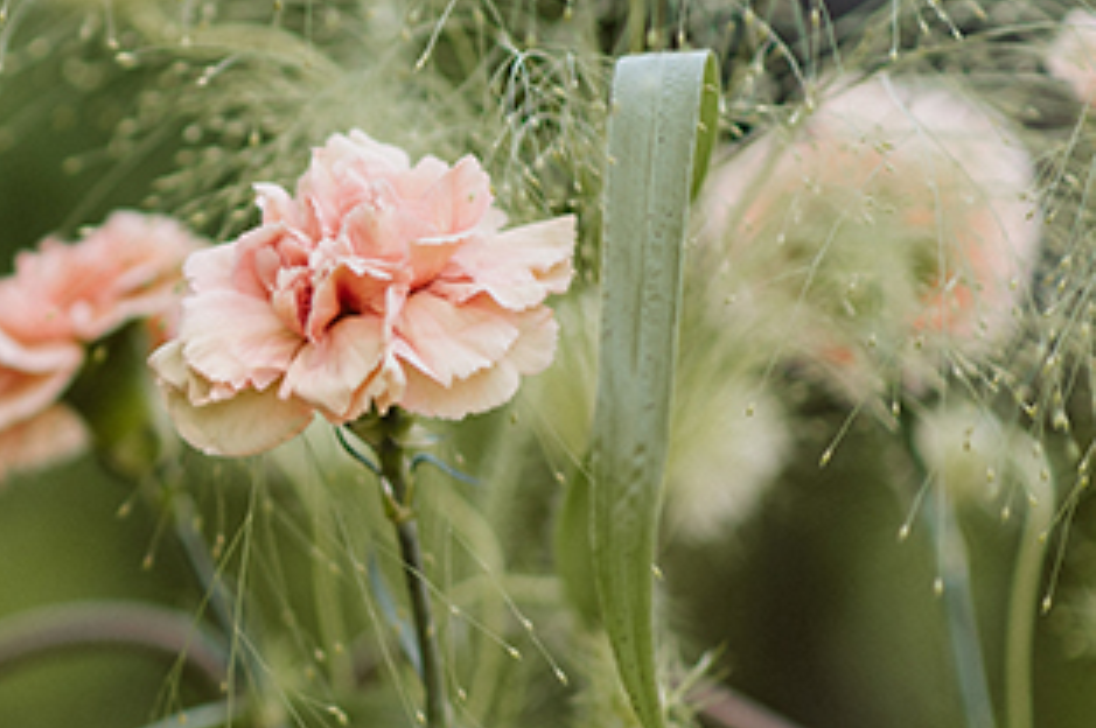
> How far back from the lens is the ruffled petal @ (516, 264)? Tell me briefly.
It's 34.1 centimetres away.
> Estimate how far from the lens the pink carnation @ (362, 302) is. Tell me briefly.
It's about 34.0 centimetres away.
> depth of the broad green leaf @ (642, 425)
Tell me briefly.
Estimated at 33.1 centimetres.
> When you look at this picture and think about how far things are from the camera, which would you say is nearer, the surface at (772, 201) or the carnation petal @ (225, 414)? Tell me briefly.
The carnation petal @ (225, 414) is in front.
